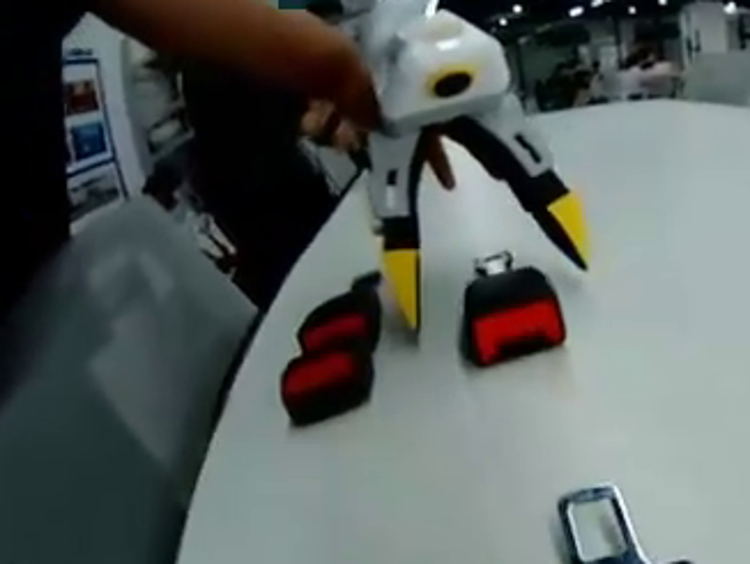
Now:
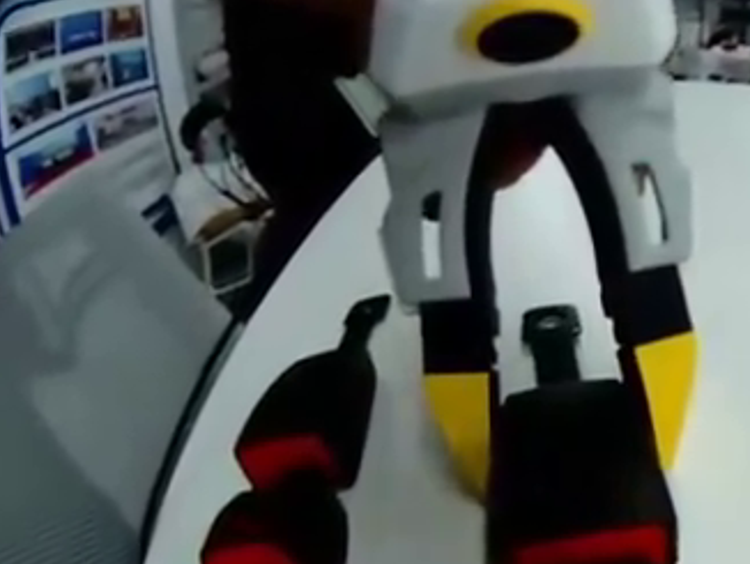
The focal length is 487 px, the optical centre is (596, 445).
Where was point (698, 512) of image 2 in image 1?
[584, 320]
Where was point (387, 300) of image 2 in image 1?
[381, 272]
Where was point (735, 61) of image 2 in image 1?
[652, 77]
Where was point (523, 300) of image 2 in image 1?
[475, 257]
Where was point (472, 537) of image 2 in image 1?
[454, 352]
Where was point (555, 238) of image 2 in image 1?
[494, 224]
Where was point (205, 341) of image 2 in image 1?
[241, 320]
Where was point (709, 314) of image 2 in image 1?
[597, 243]
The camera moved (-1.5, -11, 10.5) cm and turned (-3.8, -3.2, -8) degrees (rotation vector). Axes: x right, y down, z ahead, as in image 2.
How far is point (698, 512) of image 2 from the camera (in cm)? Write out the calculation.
In image 1: (584, 320)
Lens distortion: small
Without the rotation = (584, 320) rotated by (3.8, 3.2, 8) degrees = (631, 286)
Parallax in y = 286 − 512 = -226 px
Pixels from centre = 286 − 445 = -159 px
Depth = (focal length × move down − pixels from centre × move ahead) / parallax = (487 × (-11) − (-159) × 10.5) / (-226) = (-5357 − (-1669.5)) / (-226) = -3687.5 / (-226) = 16.3 cm
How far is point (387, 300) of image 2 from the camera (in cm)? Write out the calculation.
In image 1: (381, 272)
Lens distortion: too large to triangulate
Depth ≈ 27.0 cm
